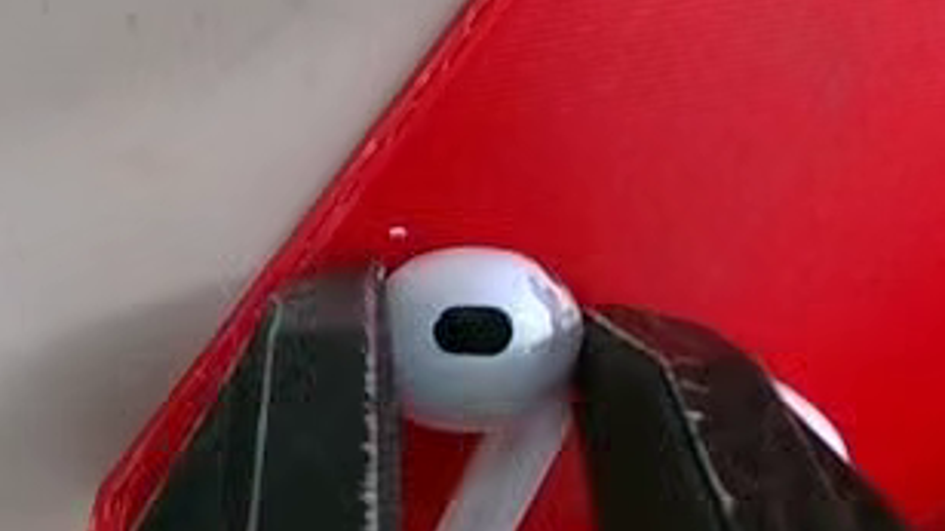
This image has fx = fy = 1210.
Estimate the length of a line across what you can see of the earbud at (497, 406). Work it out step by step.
True span ~ 2.5 cm
Opposite edges: (473, 248), (516, 527)
Span in the image = sqrt((516 - 473)**2 + (527 - 248)**2) = 282 px
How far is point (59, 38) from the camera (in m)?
0.097
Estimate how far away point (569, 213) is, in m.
0.107
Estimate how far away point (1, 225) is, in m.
0.102
